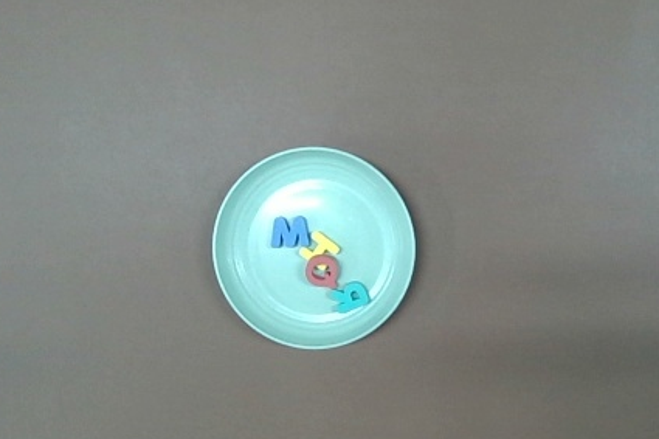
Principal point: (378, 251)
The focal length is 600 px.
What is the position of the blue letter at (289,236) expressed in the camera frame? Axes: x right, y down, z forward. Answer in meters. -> (-0.090, -0.015, 0.605)
